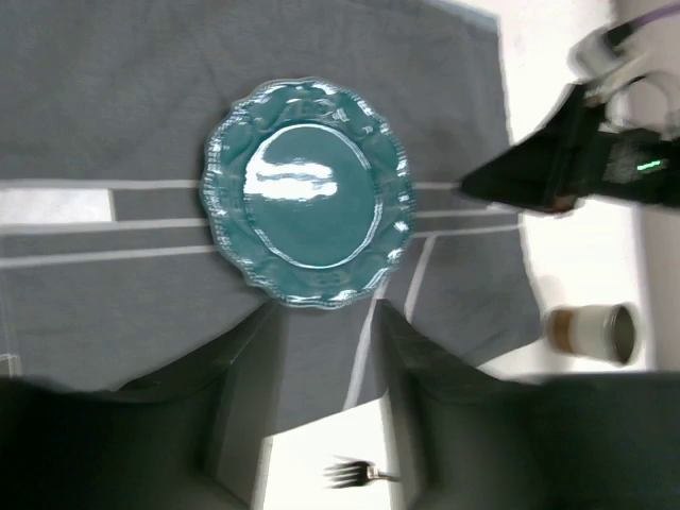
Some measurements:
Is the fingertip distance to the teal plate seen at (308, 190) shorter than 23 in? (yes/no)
Yes.

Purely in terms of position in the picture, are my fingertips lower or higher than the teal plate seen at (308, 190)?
Lower.

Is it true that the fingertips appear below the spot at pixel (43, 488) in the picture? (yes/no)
No.

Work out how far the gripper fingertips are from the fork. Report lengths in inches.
12.1 in.

